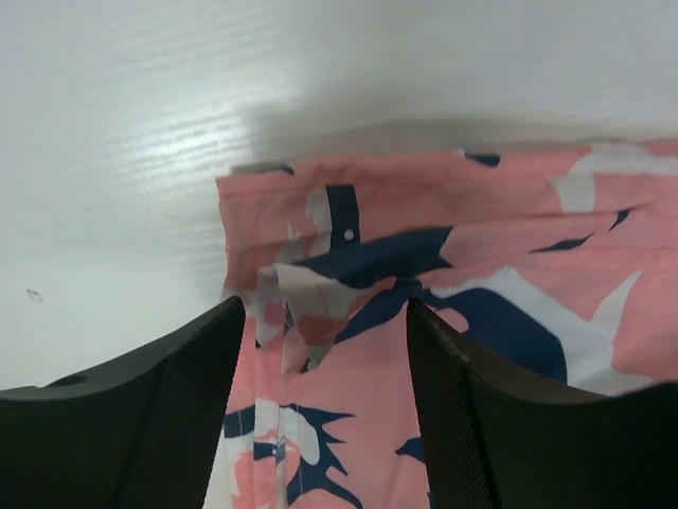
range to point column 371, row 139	159 millimetres.
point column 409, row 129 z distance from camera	158 millimetres.
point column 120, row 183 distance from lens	165 millimetres.
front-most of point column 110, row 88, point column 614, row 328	Point column 110, row 88.
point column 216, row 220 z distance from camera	171 millimetres.
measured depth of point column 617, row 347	179 millimetres.
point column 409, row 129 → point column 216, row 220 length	87 millimetres.
